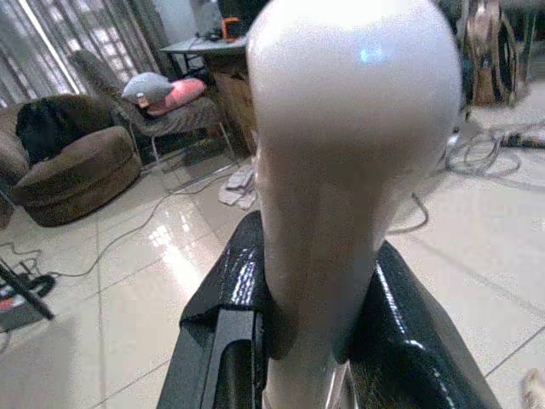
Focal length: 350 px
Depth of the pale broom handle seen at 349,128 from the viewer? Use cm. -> Roughly 6.4 centimetres from the viewpoint.
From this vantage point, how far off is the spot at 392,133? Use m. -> The camera is 0.065 metres from the spot at 392,133.
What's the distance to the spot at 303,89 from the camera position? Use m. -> Depth: 0.065 metres.
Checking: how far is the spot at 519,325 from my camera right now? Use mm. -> Maybe 805 millimetres.
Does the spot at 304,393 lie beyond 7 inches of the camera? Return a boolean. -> false
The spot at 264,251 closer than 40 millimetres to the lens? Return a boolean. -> false
